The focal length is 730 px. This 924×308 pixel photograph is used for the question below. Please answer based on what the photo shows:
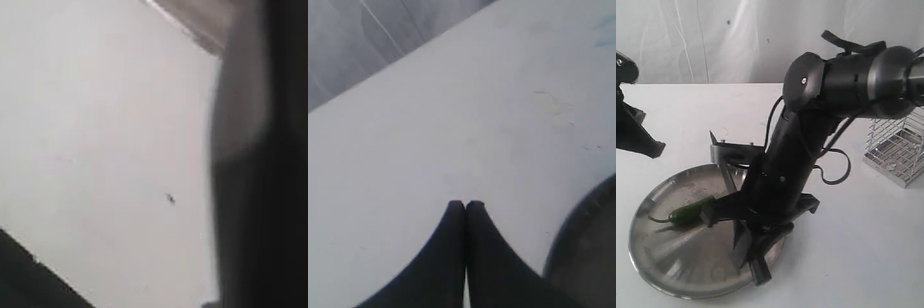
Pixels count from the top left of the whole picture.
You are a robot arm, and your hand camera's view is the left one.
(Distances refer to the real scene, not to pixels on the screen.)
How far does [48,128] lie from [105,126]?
0.026m

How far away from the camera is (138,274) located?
269mm

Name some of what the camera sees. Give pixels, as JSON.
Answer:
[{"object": "knife", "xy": [280, 165]}]

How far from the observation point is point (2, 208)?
0.990 feet

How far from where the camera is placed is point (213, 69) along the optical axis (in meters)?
0.213

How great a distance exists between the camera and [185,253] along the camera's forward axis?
250 millimetres

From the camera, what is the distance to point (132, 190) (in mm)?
253

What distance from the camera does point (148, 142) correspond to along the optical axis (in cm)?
24.0

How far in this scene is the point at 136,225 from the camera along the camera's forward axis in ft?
0.849

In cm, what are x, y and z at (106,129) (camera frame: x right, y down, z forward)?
(-1.5, -0.8, 24.9)

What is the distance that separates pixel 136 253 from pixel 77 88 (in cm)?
6.1

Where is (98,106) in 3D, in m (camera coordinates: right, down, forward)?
(-0.018, -0.015, 0.248)

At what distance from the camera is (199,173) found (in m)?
0.232
